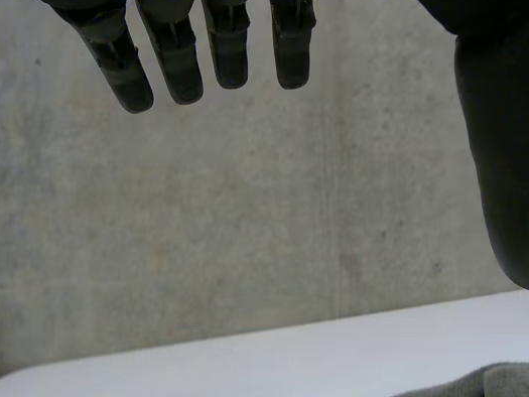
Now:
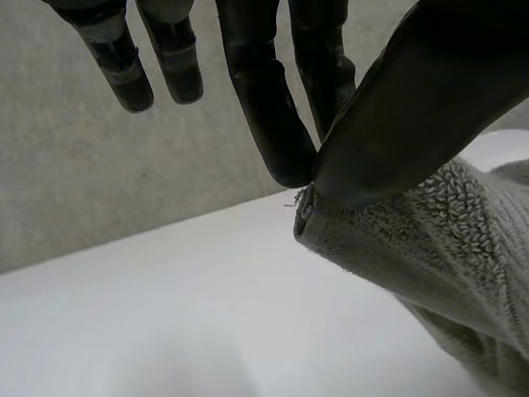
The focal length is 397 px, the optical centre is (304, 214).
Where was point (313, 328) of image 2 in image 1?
out of view
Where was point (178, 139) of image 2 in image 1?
[259, 251]
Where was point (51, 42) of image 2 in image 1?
[165, 153]
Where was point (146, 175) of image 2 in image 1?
[222, 283]
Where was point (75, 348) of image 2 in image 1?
out of view
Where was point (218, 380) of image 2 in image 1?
out of view
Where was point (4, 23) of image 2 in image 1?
[131, 135]
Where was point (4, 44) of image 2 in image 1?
[126, 152]
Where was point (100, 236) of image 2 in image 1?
[165, 336]
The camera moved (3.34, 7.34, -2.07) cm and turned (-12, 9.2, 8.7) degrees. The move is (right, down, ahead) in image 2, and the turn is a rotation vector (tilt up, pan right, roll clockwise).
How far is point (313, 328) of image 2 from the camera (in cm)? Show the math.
Match in image 1: out of view, so can't triangulate
Estimated depth: about 36.4 cm
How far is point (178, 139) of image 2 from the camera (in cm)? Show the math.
Match in image 1: (259, 251)
Lens distortion: small
Without the rotation = (259, 251) rotated by (12, -9.2, -8.7) degrees = (193, 179)
Shift in y = 179 - 139 = 40 px
Pixels from centre = 179 - 214 = -35 px
Depth = (focal length * move down - pixels from centre * move ahead) / shift = (397 * 7.34 - (-35) * (-2.07)) / 40 = (2913.98 - 72.45) / 40 = 2841.53 / 40 = 71.0 cm
